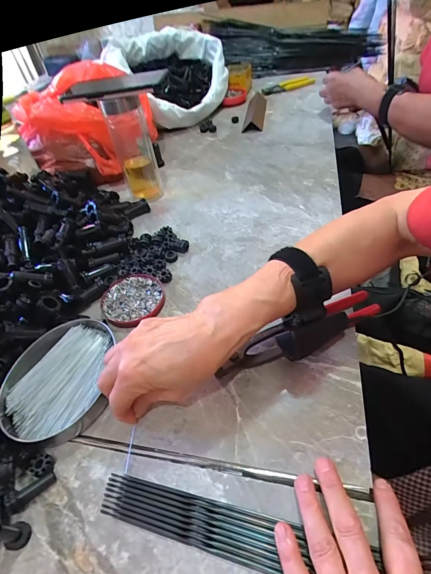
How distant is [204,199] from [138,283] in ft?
0.742

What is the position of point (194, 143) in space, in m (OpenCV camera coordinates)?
(-0.050, -0.340, 0.754)

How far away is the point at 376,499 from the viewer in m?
0.247

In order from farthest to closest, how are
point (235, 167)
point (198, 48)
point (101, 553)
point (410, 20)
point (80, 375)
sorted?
point (410, 20) > point (198, 48) > point (235, 167) > point (80, 375) > point (101, 553)

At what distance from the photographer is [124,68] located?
2.374 feet

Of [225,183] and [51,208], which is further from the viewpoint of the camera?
[225,183]

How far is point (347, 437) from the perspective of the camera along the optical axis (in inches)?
11.22

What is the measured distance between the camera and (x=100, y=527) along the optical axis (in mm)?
260

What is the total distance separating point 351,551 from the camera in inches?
8.33

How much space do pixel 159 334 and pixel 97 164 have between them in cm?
46.6

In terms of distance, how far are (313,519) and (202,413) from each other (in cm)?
12.5

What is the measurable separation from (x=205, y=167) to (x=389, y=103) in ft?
1.198

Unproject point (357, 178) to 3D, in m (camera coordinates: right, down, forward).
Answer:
(0.386, -0.296, 0.872)

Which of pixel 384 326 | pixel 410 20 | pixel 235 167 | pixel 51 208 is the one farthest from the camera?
pixel 410 20

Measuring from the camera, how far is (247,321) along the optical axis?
0.895 ft

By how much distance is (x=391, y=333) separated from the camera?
594 mm

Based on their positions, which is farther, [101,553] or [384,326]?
[384,326]

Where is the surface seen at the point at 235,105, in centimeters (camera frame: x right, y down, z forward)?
(5.6, -50.0, 88.0)

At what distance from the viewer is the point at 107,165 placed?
61.1cm

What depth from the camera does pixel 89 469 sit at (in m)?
0.291

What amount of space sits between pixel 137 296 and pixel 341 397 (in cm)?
27.0

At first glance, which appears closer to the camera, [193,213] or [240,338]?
[240,338]

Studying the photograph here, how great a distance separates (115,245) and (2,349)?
199mm
